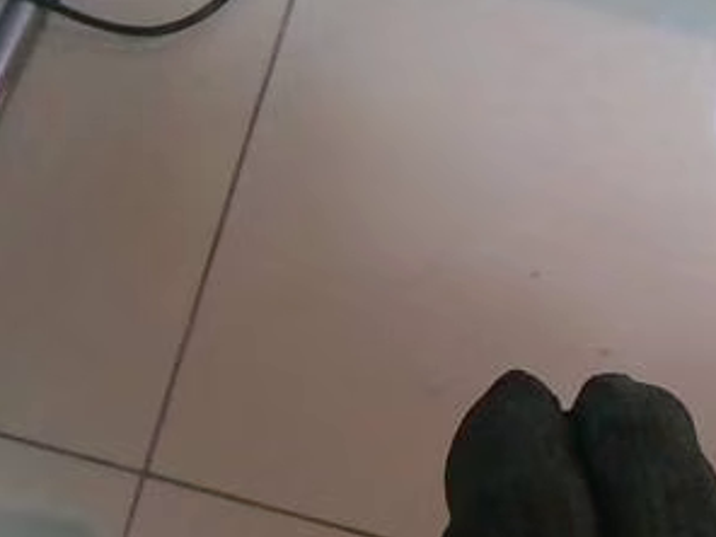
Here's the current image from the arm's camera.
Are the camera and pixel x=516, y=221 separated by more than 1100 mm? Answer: no
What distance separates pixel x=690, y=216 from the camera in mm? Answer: 623 mm
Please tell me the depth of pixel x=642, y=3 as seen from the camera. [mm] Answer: 658 mm
